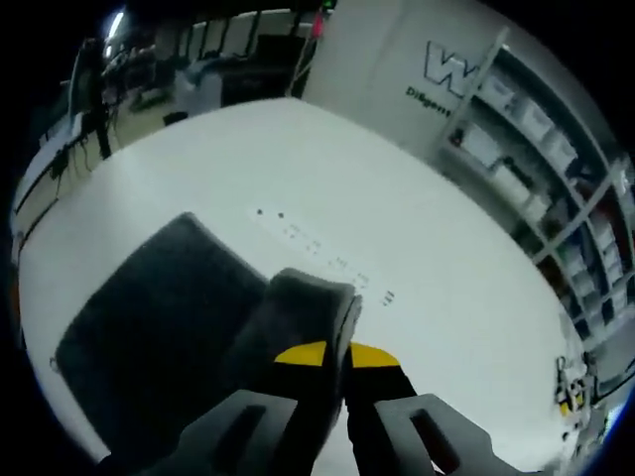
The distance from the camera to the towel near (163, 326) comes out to 160 mm.
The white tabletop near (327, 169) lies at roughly 437 mm from the camera.
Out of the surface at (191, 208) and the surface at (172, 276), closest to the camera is the surface at (172, 276).
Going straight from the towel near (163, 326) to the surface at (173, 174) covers 293 mm.
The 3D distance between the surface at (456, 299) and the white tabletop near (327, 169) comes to 371 mm.
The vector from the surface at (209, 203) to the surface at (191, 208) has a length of 31 mm.
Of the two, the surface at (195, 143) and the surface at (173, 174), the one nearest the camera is the surface at (173, 174).
